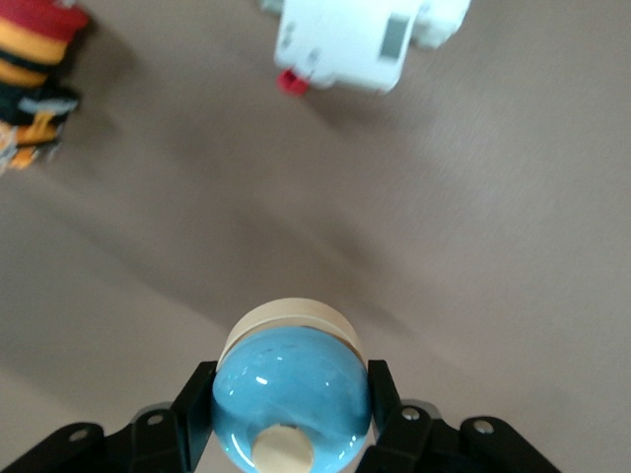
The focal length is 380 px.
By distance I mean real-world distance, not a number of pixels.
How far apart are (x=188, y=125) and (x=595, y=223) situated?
0.628ft

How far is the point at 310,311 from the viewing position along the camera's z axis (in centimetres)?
14.3

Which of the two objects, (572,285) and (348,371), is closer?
(348,371)

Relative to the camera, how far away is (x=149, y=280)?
0.203m

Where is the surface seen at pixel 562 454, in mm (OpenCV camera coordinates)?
(137, 121, 211)

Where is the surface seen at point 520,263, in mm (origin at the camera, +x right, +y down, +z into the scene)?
(97, 12, 181)

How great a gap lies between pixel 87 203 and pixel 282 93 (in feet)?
0.377

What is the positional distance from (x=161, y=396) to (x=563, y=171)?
24.4cm

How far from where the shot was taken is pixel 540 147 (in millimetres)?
165

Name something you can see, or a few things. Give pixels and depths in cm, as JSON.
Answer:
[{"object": "blue bell", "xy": [291, 389], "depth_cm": 12.1}]

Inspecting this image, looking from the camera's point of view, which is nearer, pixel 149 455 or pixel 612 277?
pixel 149 455

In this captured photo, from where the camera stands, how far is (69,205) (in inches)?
7.66

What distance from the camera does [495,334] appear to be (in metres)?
0.194

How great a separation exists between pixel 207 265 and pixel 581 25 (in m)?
0.195

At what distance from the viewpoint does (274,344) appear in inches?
5.05

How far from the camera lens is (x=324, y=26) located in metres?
0.129

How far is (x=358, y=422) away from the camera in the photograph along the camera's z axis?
12.6cm

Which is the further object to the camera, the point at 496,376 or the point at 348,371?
the point at 496,376
